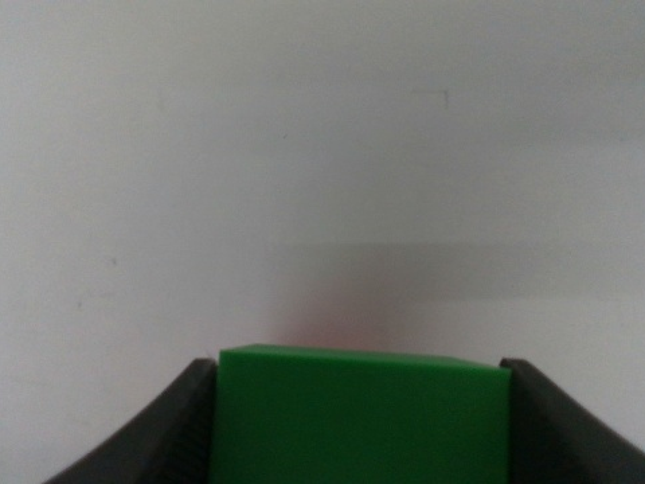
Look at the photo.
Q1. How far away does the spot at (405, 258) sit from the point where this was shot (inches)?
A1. It's 9.2 in away.

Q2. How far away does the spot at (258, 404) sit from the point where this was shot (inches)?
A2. It's 4.2 in away.

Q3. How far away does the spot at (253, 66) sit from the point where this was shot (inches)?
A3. It's 9.7 in away.

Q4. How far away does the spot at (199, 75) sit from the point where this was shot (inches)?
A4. It's 9.6 in away.

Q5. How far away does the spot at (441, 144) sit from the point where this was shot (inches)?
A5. It's 9.6 in away.

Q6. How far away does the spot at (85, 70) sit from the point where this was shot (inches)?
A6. It's 9.6 in away.

